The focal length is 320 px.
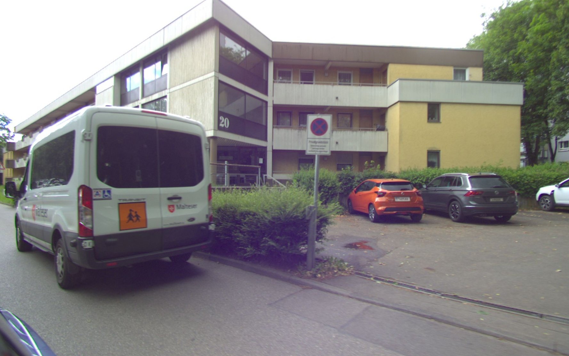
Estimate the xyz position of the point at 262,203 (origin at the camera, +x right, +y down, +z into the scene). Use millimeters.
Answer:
(-364, 413, 5332)

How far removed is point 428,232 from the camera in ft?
29.0

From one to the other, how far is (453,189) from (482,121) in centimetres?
1047

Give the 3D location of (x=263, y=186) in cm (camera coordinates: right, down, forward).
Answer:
(-38, 15, 560)

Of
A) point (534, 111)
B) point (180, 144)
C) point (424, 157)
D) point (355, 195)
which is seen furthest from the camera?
point (534, 111)

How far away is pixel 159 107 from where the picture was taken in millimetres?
3914

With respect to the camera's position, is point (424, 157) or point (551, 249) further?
point (424, 157)

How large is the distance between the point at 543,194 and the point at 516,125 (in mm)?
6396

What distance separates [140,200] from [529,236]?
902cm

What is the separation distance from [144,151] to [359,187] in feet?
34.6

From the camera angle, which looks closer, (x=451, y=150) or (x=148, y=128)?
(x=148, y=128)

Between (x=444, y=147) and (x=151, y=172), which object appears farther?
(x=444, y=147)

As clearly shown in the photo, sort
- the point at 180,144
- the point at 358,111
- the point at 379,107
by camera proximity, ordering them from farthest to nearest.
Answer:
1. the point at 358,111
2. the point at 379,107
3. the point at 180,144

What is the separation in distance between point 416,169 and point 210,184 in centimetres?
1622

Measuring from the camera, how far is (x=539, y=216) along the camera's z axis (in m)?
12.1

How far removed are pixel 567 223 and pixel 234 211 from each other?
1121 cm

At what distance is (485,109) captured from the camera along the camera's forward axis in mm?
18884

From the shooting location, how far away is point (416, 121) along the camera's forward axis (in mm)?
18574

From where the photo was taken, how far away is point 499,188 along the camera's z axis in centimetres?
1017

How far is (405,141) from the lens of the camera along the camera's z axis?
60.6 feet

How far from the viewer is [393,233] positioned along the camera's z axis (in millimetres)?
8922

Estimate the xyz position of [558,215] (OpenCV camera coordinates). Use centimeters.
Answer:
(1036, 139, 1219)

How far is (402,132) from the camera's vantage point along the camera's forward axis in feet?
60.4
